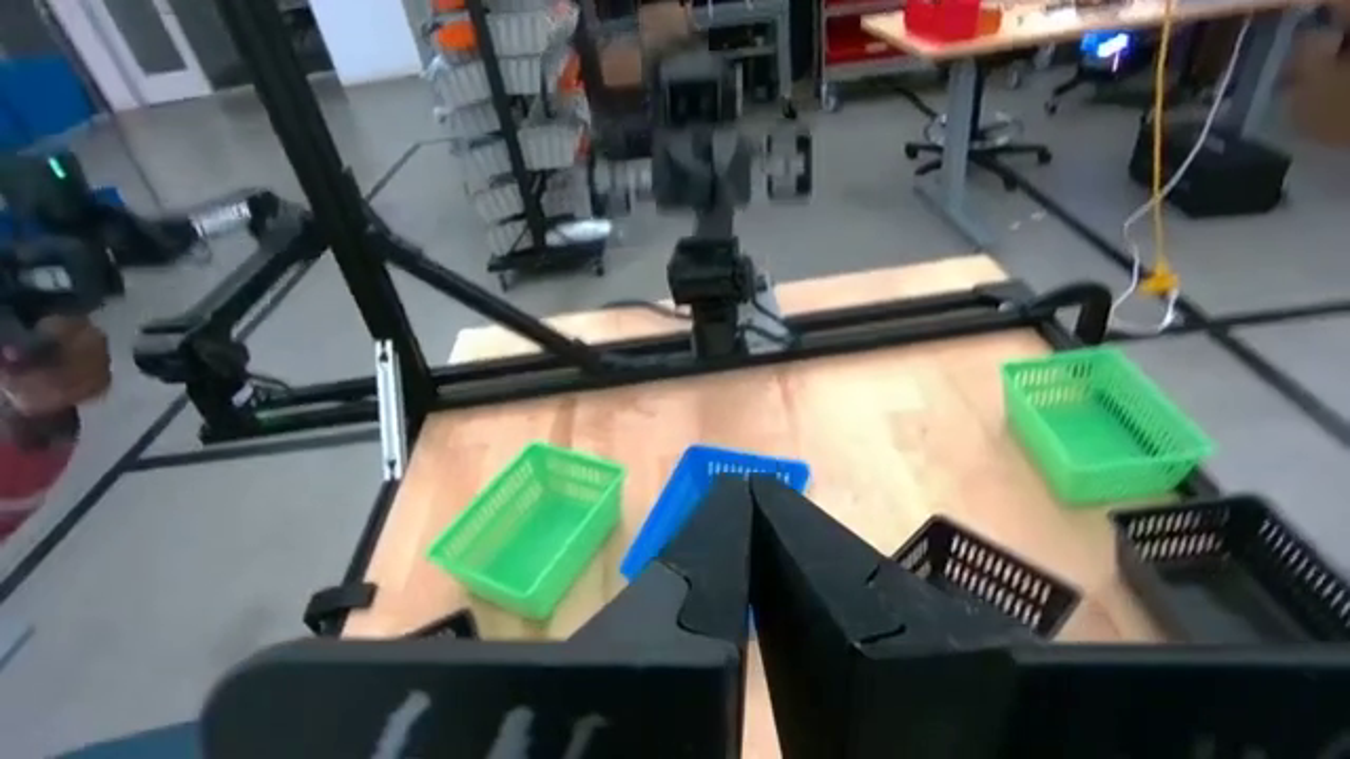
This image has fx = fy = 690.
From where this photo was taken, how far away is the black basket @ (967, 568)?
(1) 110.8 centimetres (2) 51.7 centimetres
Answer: 2
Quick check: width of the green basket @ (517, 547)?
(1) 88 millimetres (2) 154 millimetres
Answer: 2
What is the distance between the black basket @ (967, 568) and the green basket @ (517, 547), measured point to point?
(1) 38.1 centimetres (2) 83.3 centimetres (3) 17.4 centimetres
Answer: 1
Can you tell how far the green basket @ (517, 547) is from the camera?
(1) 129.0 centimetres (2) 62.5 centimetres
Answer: 2
